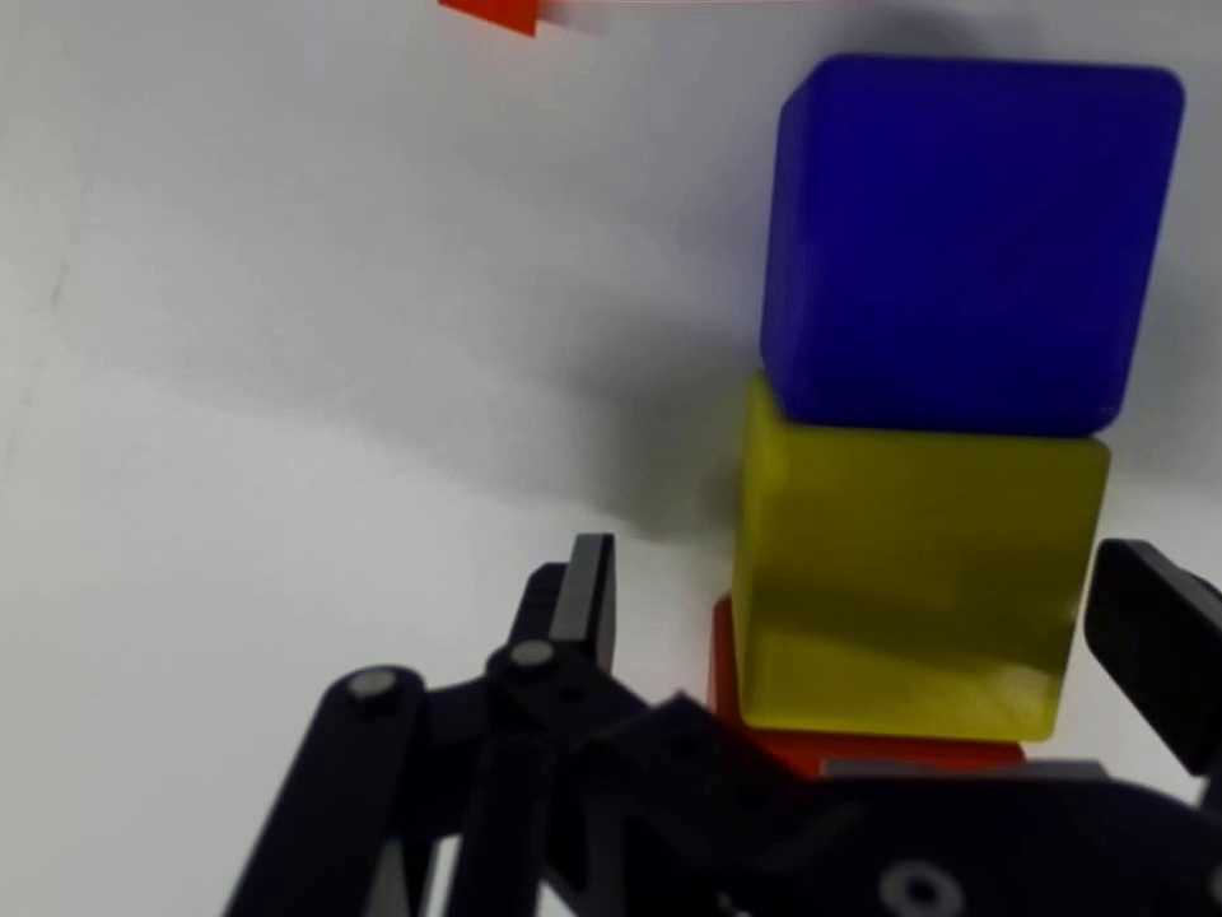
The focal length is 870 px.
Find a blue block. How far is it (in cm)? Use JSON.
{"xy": [971, 199], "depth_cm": 11.5}
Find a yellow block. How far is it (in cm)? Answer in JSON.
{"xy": [914, 536], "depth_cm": 12.9}
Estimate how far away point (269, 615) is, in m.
0.190
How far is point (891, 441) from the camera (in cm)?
12.5
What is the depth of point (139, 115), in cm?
16.2
